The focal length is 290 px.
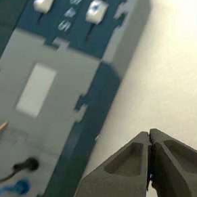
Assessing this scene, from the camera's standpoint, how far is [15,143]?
0.282 metres

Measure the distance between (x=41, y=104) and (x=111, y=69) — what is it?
0.074 metres

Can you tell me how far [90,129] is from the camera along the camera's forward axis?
29.1 cm

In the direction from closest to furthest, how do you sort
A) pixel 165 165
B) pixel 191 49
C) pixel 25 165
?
pixel 165 165 → pixel 25 165 → pixel 191 49

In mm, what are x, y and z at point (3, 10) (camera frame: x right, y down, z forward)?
(-97, -91, 306)

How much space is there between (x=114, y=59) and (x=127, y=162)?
0.196m

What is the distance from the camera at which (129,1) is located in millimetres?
277

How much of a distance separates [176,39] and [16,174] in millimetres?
232

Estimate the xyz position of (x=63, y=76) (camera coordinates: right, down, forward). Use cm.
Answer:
(-3.3, -2.2, 28.1)

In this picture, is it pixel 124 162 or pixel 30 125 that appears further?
pixel 30 125

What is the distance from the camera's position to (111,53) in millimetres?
275

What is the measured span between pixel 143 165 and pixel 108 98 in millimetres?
218

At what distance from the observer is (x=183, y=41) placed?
1.116 feet

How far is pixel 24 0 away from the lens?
11.87 inches

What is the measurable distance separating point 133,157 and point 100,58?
0.604ft

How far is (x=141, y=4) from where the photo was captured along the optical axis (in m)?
0.297

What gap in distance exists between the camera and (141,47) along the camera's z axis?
0.351m

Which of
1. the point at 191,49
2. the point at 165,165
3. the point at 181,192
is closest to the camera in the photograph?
the point at 181,192

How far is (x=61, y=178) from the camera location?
27.0cm

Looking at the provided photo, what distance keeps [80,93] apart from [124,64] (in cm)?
7.3

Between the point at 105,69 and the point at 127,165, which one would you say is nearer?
the point at 127,165

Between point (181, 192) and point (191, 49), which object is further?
point (191, 49)

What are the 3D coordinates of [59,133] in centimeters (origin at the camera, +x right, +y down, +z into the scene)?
(-3.5, 3.2, 27.4)
